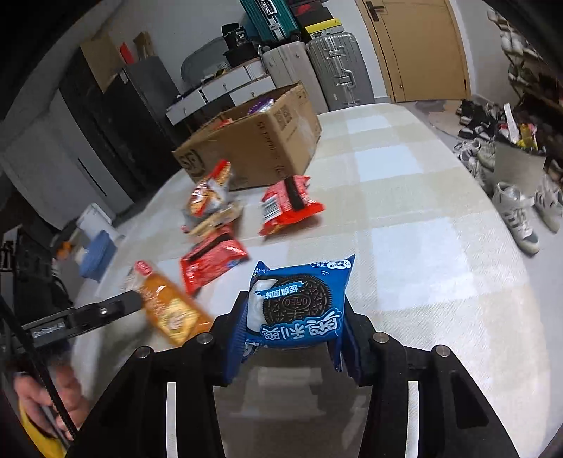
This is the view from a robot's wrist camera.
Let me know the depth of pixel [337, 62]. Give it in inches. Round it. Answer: 45 inches
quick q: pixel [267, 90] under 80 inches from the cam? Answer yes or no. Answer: yes
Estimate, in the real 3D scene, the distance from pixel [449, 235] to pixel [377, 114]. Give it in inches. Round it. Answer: 14 inches
